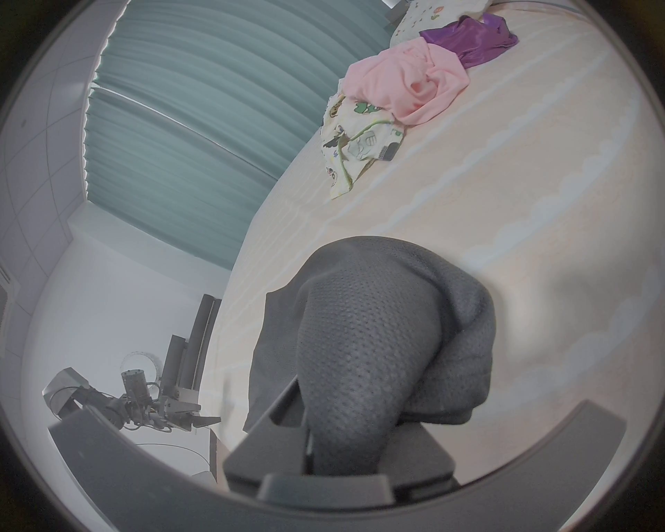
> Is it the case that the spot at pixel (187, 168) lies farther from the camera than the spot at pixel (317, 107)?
yes
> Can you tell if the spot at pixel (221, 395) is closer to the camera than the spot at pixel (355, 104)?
no
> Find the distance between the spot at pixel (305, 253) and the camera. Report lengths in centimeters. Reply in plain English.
The depth is 28.3 centimeters.
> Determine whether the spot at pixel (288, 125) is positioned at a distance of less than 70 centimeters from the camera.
no
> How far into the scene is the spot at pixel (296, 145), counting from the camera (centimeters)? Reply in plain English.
About 131.7 centimeters from the camera.
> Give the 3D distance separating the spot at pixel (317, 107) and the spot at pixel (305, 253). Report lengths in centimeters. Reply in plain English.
Straight line: 144.5 centimeters.
